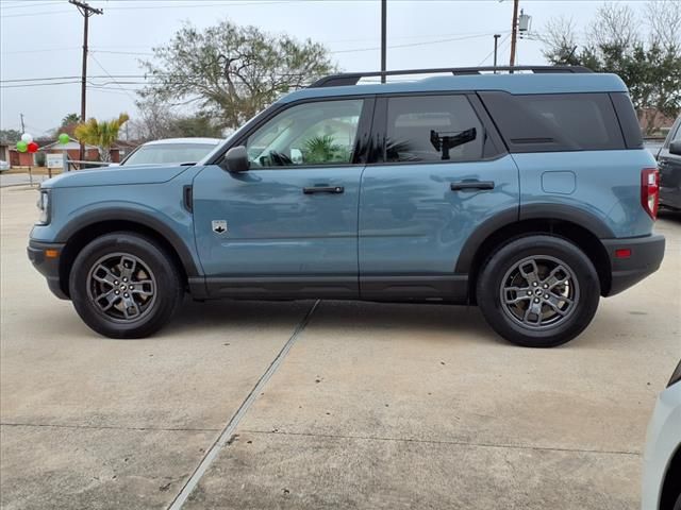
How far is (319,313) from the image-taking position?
543cm

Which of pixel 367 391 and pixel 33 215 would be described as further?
pixel 33 215

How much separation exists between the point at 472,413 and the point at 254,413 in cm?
120

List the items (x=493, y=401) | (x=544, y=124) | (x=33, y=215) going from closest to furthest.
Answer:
1. (x=493, y=401)
2. (x=544, y=124)
3. (x=33, y=215)

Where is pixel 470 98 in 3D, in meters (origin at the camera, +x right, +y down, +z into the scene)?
(0.94, -1.13, 4.46)

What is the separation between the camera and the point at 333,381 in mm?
3881

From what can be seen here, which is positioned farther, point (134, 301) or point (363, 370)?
point (134, 301)

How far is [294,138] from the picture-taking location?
4633mm

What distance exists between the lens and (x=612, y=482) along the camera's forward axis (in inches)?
107

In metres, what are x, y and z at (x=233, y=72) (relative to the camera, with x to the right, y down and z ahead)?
(-7.38, -12.59, 42.78)

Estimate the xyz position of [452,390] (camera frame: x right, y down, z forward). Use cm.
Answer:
(67, 81, 372)

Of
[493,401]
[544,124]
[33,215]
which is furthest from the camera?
[33,215]

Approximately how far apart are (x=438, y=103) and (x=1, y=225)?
1090 centimetres

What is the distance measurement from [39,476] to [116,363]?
1417mm

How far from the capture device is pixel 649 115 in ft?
86.8

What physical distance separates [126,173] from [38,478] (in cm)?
247

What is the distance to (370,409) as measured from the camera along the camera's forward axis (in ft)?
11.4

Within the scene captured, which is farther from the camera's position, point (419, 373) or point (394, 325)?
point (394, 325)

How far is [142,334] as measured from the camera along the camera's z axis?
4.78m

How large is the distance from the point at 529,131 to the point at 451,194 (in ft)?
2.34

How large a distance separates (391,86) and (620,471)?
9.74 feet

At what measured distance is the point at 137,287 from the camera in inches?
188

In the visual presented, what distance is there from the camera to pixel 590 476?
9.08 feet
